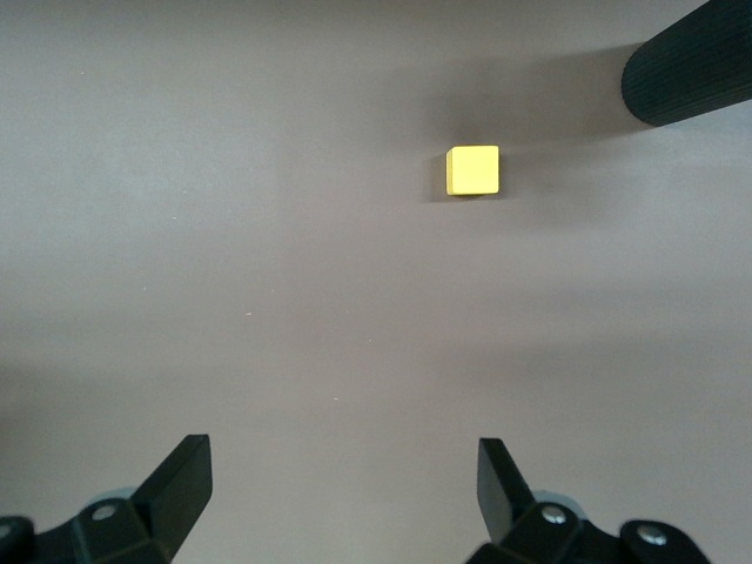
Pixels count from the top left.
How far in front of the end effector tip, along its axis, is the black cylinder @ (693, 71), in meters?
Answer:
0.257 m
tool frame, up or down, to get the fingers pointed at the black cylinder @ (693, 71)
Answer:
up
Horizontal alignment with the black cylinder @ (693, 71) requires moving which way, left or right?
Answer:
right
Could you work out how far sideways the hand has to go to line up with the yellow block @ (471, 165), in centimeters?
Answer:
right: 11.2 cm
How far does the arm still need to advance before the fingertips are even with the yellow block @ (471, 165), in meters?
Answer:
0.336 m
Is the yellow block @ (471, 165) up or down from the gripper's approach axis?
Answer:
up
